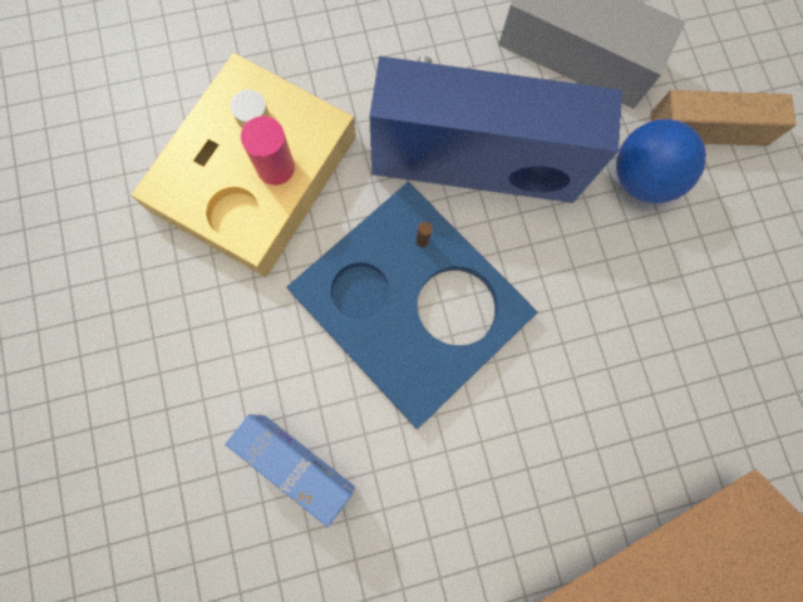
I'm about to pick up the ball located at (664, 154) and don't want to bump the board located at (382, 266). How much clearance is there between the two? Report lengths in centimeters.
8.0 cm
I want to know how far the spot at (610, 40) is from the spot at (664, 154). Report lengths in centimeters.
7.1 cm
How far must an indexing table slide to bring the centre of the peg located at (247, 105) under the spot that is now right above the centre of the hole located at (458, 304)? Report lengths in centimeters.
14.4 cm
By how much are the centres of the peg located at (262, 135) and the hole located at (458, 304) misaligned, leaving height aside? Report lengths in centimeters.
11.6 cm
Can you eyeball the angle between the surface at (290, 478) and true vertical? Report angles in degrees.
90°
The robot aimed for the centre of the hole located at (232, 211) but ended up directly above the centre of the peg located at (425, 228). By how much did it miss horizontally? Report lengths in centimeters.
9.6 cm
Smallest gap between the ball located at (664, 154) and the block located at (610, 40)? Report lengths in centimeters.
2.2 cm
